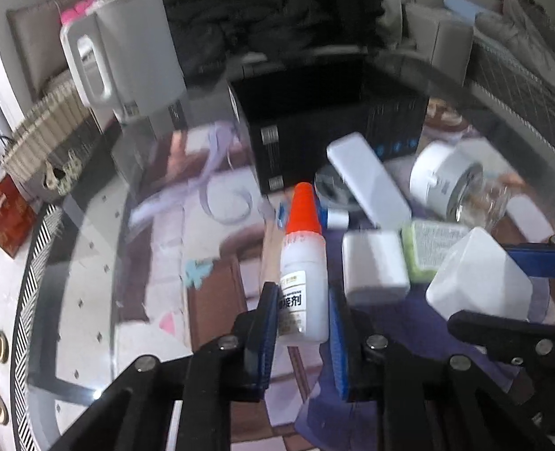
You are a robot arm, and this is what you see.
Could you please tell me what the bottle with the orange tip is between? The black gripper's fingers
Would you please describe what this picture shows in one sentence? A black gripper is around a white bottle with an orange tip, above a glass table with a floral pattern that holds an open black box, a white jug-like container and several small items.
Let me know the depth of the spot located at (480, 279). 11.0 cm
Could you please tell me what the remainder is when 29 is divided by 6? The remainder is 5
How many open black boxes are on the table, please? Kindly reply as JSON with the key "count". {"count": 1}
